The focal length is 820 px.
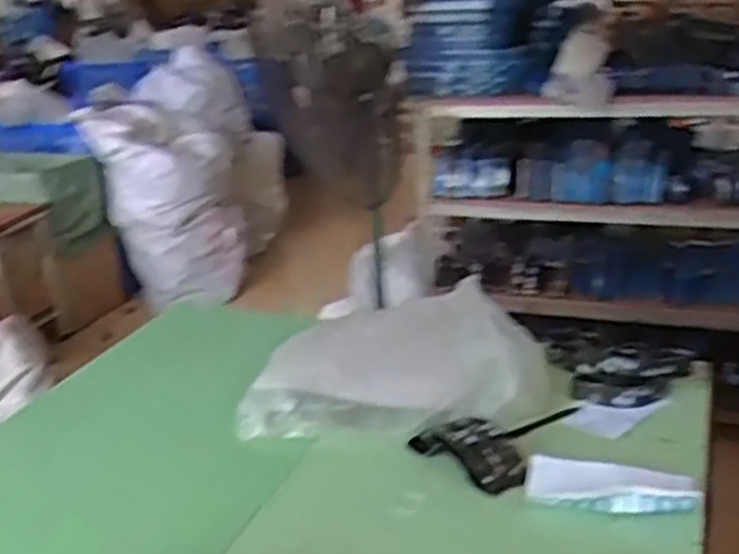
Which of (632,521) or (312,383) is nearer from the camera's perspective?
(632,521)

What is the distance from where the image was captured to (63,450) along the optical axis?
1358mm

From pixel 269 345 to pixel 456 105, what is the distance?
83.4cm

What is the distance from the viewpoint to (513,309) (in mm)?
2487

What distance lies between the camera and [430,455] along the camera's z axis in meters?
1.135

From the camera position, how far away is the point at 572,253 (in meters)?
2.612

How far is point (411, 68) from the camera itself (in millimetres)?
2181

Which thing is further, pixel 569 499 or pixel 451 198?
pixel 451 198

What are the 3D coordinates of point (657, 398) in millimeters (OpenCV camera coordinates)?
(431, 181, 1239)

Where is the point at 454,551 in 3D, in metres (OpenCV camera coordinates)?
(0.110, 0.356, 1.064)

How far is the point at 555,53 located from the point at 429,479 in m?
1.416

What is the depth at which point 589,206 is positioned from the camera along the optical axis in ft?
7.340

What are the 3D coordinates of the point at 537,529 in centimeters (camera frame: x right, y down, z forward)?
(21.2, 31.8, 103.6)

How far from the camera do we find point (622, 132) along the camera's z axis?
2.342m

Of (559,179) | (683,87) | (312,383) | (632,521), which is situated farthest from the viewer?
(559,179)

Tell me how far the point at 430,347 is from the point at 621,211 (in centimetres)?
116.4

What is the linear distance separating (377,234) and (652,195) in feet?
3.086

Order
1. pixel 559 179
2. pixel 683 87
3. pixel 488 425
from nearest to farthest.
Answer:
pixel 488 425 → pixel 683 87 → pixel 559 179

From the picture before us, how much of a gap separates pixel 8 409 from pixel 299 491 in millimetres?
1601

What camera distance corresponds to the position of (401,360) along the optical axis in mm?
1236

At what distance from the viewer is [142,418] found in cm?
148.4

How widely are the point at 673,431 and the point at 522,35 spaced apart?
1325 millimetres

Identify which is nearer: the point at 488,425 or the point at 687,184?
the point at 488,425
